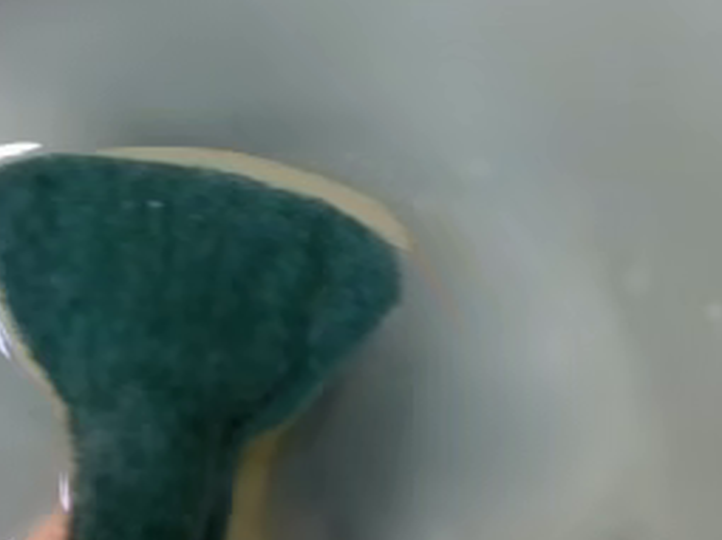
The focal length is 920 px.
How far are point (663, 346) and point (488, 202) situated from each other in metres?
0.043

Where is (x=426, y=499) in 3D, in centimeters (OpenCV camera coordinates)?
(1.1, 3.7, 14.8)

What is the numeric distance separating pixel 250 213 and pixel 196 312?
12 millimetres

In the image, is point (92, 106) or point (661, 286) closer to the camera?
point (92, 106)

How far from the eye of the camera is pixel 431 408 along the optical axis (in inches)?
5.79

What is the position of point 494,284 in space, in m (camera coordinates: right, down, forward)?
(0.022, 0.002, 0.150)

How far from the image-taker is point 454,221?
0.147 m

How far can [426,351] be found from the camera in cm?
14.7

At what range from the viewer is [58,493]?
130 mm

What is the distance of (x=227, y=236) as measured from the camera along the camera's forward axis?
0.098 meters

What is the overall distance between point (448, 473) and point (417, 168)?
0.050 meters

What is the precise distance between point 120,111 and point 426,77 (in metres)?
0.046

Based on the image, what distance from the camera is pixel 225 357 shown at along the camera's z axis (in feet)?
0.325

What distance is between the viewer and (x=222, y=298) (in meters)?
0.099

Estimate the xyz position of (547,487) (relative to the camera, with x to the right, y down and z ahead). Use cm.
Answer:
(3.2, 3.7, 15.4)

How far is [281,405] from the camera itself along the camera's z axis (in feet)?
0.339

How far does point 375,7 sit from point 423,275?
42 millimetres

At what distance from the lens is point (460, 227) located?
0.484 ft

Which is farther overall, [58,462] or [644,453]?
[644,453]
